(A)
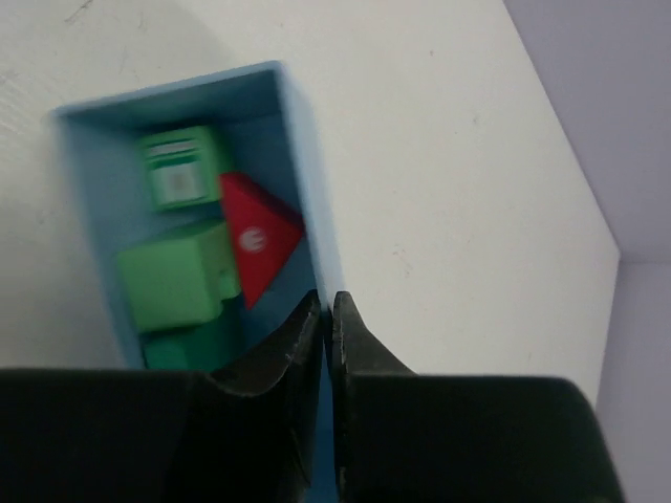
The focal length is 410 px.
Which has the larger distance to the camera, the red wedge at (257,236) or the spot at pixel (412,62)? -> The spot at pixel (412,62).
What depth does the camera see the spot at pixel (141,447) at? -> 3.0 cm.
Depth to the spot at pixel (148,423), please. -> 3.1 cm.
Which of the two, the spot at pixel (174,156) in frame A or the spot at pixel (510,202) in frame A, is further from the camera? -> The spot at pixel (510,202) in frame A.
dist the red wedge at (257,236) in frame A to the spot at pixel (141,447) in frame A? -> 14.1 cm.
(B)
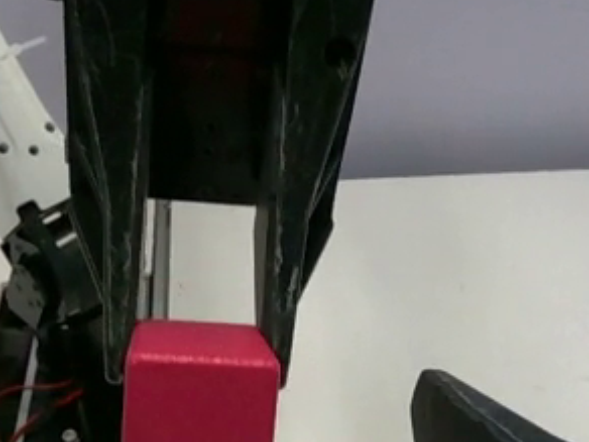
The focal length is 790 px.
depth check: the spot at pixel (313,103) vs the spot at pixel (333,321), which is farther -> The spot at pixel (333,321).
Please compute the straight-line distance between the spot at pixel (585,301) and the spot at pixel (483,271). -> 8.5 cm.
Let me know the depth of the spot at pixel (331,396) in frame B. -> 57.5 cm.
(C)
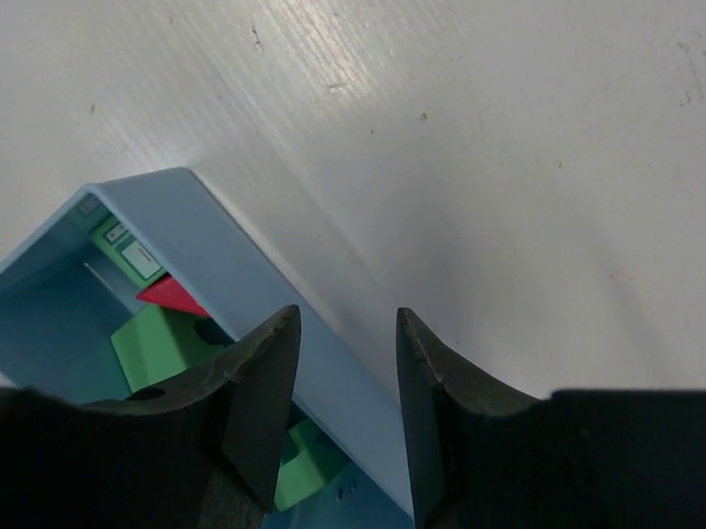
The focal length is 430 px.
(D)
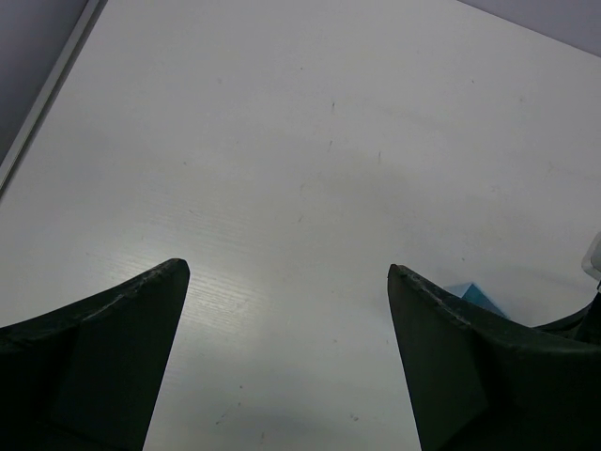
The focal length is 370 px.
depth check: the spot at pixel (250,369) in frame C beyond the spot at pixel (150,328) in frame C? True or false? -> False.
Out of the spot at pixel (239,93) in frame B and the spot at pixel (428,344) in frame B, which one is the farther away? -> The spot at pixel (428,344) in frame B.
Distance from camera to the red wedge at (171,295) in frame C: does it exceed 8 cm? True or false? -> True.
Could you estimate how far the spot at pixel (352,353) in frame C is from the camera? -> 22.1 cm.
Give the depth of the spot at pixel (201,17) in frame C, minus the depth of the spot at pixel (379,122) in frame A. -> -11.9 cm.
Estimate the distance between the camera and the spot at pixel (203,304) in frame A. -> 14.7 cm.
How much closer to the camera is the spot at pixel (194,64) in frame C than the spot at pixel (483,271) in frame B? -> 51.8 cm.
